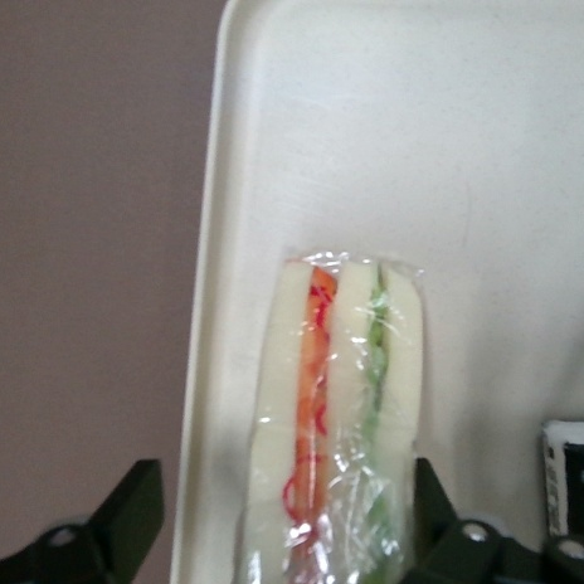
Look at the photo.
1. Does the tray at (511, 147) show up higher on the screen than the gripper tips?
Yes.
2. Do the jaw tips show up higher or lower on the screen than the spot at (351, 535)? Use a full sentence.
The jaw tips are higher in the photo.
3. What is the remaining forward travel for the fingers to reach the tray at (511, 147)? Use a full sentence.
Looking down the gripper's axis, the fingertips are behind the tray at (511, 147) by 22 millimetres.
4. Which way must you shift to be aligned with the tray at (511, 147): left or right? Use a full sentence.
Compared with the jaws, the tray at (511, 147) is off to the right.
